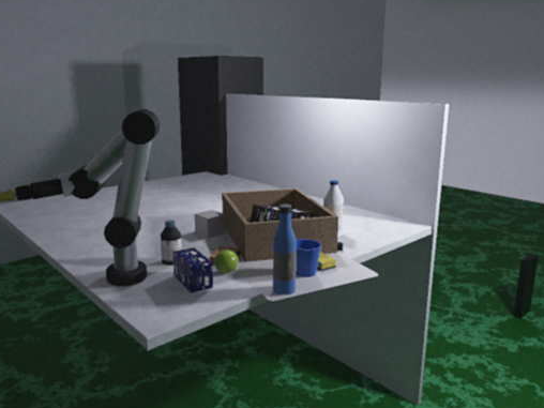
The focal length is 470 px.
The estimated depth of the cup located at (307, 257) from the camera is 4.3 feet.
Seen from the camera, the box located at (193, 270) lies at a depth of 4.0 feet.
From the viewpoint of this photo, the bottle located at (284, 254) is 3.9 feet away.
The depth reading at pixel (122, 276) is 4.1 feet.
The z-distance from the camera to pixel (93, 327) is 8.4 feet.
